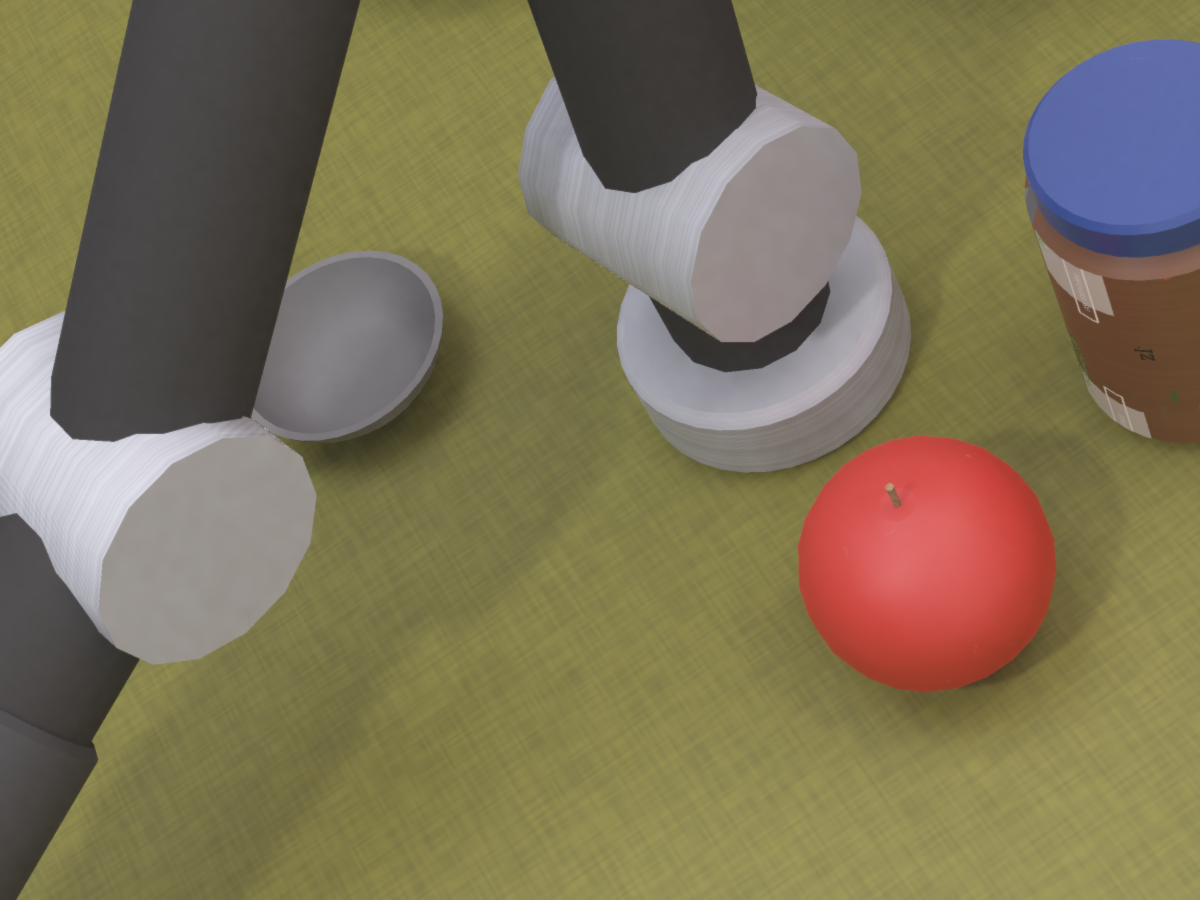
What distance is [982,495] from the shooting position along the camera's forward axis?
29.30 inches

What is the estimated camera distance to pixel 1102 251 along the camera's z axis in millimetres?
727

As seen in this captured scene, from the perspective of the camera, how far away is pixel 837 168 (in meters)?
0.779

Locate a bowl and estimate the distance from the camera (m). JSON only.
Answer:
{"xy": [349, 347], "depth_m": 0.941}

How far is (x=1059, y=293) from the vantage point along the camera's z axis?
30.31 inches

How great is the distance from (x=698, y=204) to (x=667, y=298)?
1.45 inches

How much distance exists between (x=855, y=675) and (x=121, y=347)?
26.1cm

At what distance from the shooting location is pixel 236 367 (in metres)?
0.691

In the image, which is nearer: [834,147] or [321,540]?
[834,147]

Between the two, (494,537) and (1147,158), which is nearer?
(1147,158)

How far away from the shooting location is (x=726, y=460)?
2.785 ft

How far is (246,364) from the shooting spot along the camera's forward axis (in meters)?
0.694

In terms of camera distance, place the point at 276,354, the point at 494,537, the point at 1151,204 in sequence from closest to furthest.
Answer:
the point at 1151,204, the point at 494,537, the point at 276,354

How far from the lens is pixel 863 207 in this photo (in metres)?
0.899

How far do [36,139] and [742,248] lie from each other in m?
0.416

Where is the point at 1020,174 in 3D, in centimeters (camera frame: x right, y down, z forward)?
(14.6, -9.6, 88.4)

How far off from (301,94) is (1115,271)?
0.242 m

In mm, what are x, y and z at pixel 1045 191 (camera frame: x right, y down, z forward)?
(128, -74, 731)
